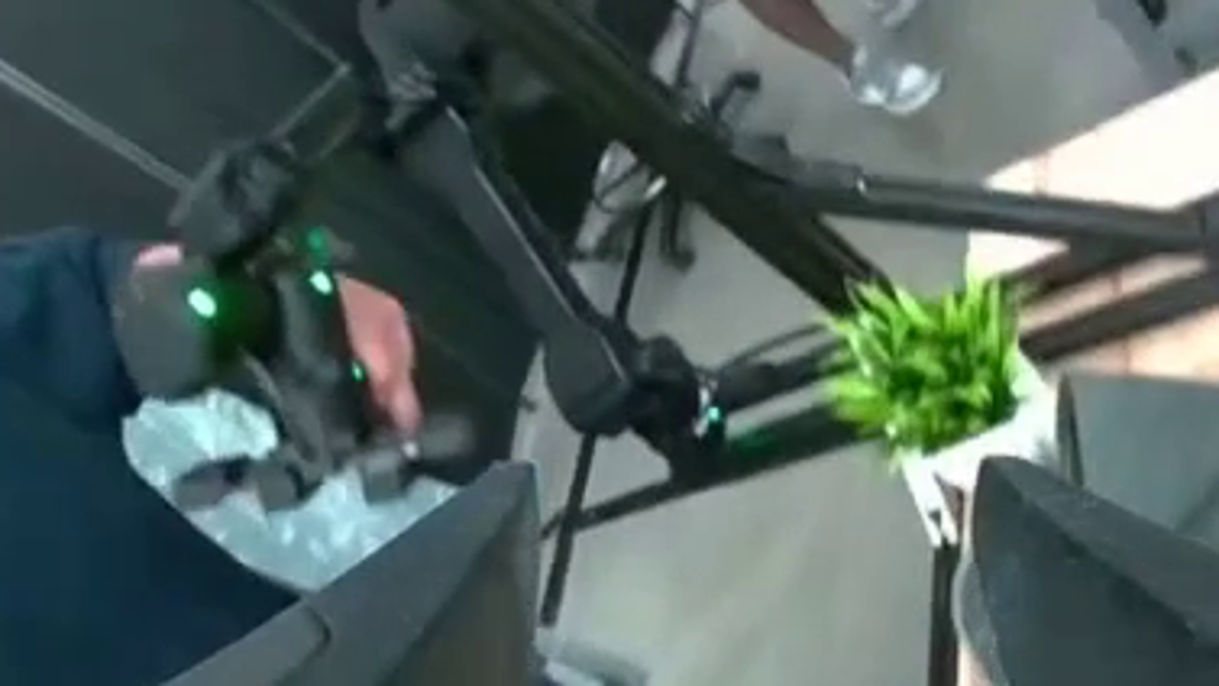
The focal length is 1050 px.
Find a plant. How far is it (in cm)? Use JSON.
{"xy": [923, 389], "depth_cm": 58.4}
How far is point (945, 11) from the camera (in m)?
2.599
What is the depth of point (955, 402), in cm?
58.5
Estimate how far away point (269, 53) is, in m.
2.478
